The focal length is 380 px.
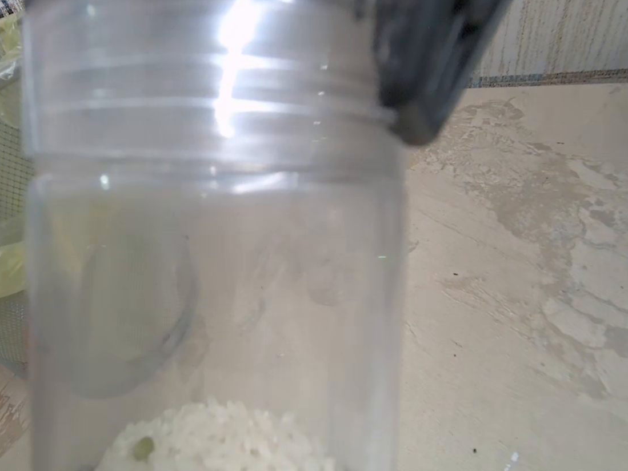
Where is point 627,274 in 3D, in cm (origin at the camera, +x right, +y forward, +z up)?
(24.1, 38.1, -3.0)

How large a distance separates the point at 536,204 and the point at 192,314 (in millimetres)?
443

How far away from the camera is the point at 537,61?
62.9 cm

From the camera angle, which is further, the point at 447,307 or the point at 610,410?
the point at 447,307

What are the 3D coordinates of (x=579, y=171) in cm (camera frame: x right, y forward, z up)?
(25.4, 46.3, 5.9)

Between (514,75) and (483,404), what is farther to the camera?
(514,75)

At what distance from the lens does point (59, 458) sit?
0.191ft

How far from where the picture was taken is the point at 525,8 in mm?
603

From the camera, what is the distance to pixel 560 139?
49.9 centimetres

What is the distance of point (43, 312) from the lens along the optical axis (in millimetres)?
53

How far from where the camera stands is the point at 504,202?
1.472ft

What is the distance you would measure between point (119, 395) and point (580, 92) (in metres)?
0.616

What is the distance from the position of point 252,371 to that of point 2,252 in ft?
0.757

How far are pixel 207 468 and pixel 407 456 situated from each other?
27.3 cm

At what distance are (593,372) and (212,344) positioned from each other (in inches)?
13.53

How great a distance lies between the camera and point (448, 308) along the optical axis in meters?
0.373

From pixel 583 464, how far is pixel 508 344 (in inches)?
3.20

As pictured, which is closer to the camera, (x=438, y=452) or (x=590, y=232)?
(x=438, y=452)

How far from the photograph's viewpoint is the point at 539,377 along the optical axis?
33.0 centimetres

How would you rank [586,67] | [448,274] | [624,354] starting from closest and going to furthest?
1. [624,354]
2. [448,274]
3. [586,67]

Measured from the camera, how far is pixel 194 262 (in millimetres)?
64

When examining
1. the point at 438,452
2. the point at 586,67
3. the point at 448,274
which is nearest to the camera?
the point at 438,452

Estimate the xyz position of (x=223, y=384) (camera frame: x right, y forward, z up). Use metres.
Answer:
(-0.016, 0.067, -0.025)
